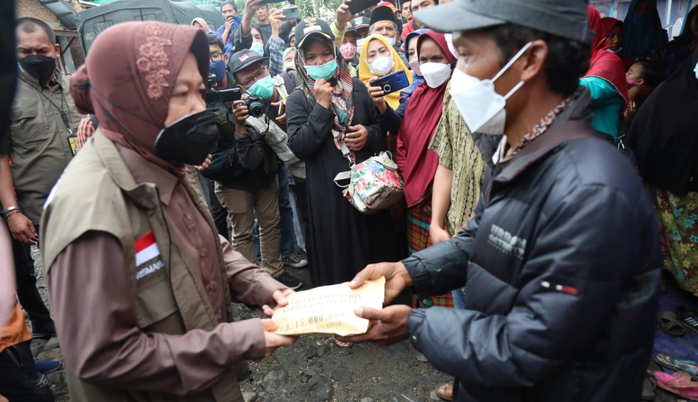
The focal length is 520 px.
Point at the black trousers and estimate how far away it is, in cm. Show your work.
Pixel: (30, 289)
Edge pixels: (16, 240), (42, 332)
Span in pixels = sqrt((42 - 16)**2 + (332 - 240)**2) = 96 px
Actual span ~ 50.2 cm
Depth = focal length * actual span / span in pixels = 520 * 50.2 / 96 = 271.9 cm
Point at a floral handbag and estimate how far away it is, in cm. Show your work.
Pixel: (372, 184)
Edge pixels: (338, 186), (401, 179)
Span in pixels = sqrt((401 - 338)**2 + (186 - 179)**2) = 63 px
Actual span ~ 28.5 cm
Depth = focal length * actual span / span in pixels = 520 * 28.5 / 63 = 235.2 cm
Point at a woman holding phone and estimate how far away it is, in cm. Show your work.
Pixel: (324, 158)
Edge pixels: (315, 20), (349, 280)
Span in pixels = sqrt((349 - 315)**2 + (280 - 20)**2) = 262 px
Actual span ~ 126.5 cm
Depth = focal length * actual span / span in pixels = 520 * 126.5 / 262 = 251.1 cm
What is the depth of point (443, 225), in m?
2.153
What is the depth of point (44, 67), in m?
2.452
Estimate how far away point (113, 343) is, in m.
1.159
